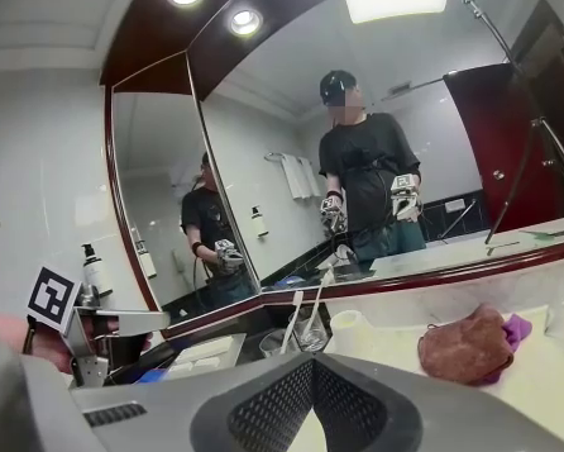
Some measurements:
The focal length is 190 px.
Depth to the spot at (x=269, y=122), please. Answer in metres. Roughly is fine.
1.55m, roughly.
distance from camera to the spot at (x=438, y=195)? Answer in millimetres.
The camera is 1819mm from the spot at (x=438, y=195).
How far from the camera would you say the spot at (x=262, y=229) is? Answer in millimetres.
Somewhere near 1057mm.
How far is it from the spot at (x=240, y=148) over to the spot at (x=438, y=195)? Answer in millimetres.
About 2174mm.
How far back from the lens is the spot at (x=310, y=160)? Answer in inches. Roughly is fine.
Around 75in.
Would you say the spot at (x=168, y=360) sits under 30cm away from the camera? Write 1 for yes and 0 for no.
0
